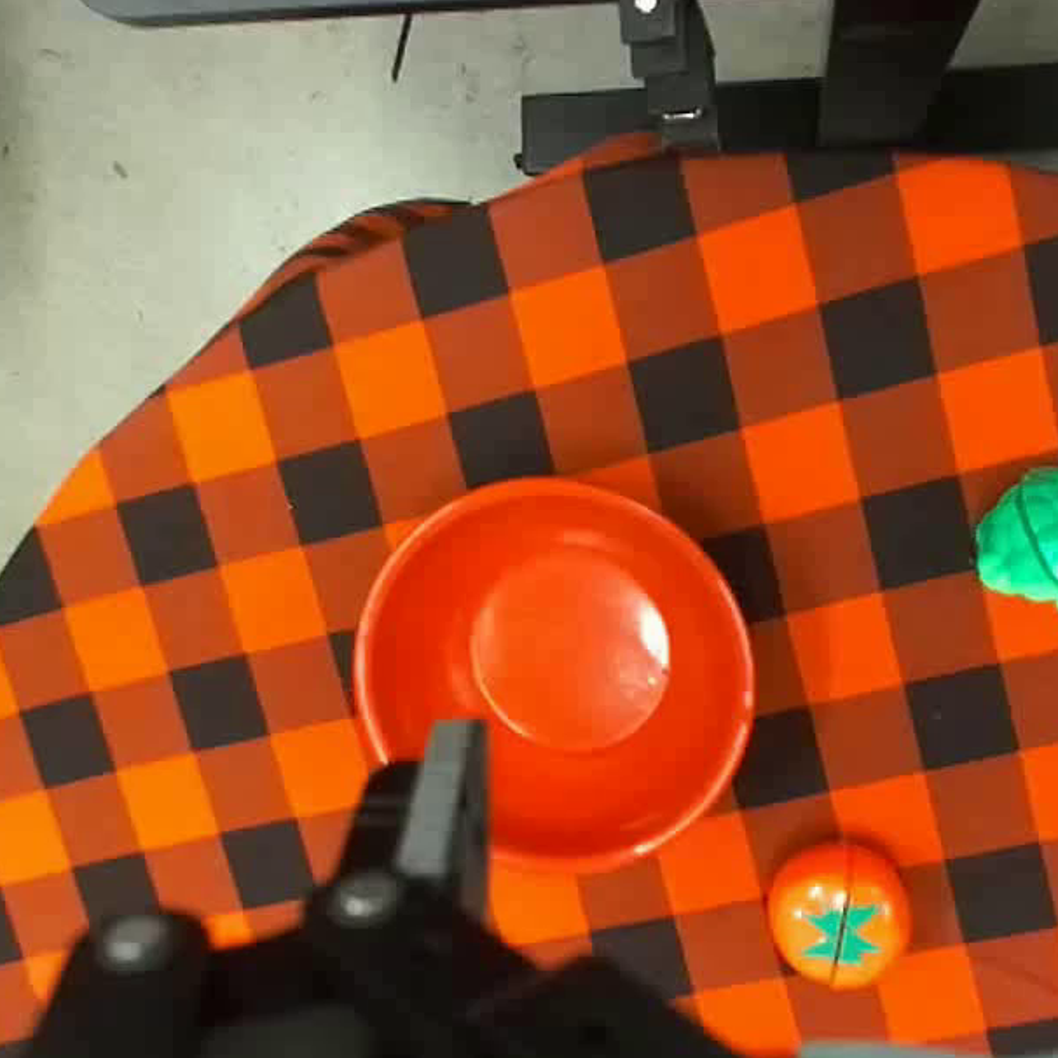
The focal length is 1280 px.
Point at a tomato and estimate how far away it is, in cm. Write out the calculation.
Position in the image: (842, 915)
Opposite edges: (824, 843), (853, 989)
Apparent size = √((853 − 824)² + (989 − 843)²) = 149 px
Actual size ≈ 6.2 cm
Distance = focal length × actual size / apparent size = 1280 × 6.2 / 149 = 53.3 cm
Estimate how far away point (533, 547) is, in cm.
56.4
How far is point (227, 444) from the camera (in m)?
0.588
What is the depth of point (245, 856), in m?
0.622
